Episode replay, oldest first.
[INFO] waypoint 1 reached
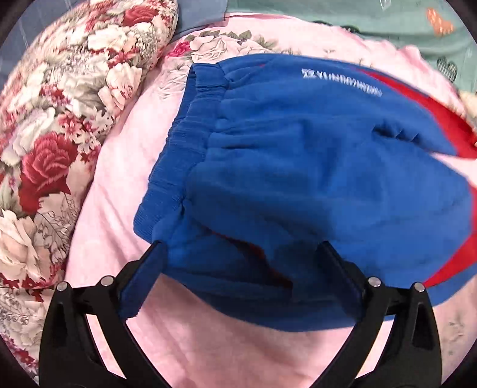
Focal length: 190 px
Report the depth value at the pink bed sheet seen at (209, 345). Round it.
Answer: 4 inches
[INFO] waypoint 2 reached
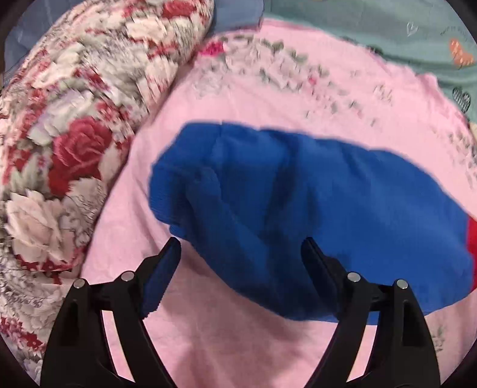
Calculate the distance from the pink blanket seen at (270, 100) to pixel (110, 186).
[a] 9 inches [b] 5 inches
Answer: [a] 9 inches
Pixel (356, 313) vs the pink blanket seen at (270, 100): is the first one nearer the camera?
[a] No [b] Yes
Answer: [b] Yes
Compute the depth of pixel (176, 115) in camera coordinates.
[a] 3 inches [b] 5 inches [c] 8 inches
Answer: [c] 8 inches
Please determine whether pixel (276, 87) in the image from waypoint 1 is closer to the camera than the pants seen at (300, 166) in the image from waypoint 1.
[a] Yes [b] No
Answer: [b] No
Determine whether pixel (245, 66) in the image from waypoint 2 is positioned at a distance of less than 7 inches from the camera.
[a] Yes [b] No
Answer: [b] No
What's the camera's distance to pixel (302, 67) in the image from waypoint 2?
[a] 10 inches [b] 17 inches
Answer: [a] 10 inches
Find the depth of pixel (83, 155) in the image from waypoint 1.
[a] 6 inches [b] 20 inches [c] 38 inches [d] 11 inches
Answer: [a] 6 inches
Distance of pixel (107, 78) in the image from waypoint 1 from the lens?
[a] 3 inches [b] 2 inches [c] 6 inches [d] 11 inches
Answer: [c] 6 inches
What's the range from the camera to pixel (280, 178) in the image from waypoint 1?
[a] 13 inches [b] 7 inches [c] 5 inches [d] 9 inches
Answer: [c] 5 inches
